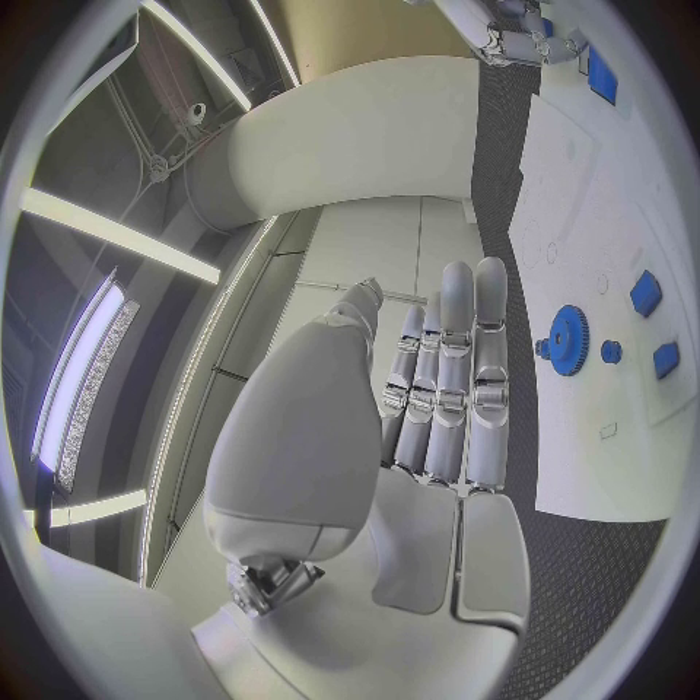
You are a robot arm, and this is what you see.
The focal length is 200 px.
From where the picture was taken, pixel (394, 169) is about 1.06 m away.
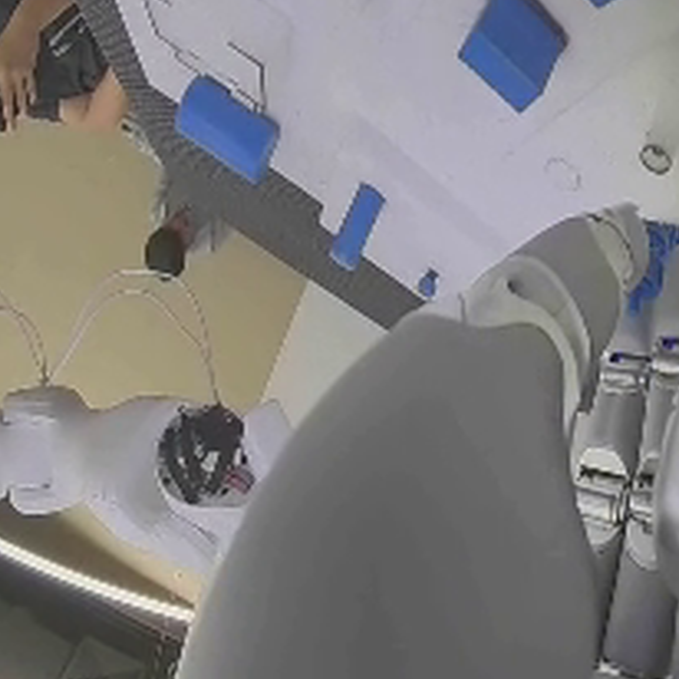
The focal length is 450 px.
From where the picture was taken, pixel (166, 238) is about 2.19 m away.
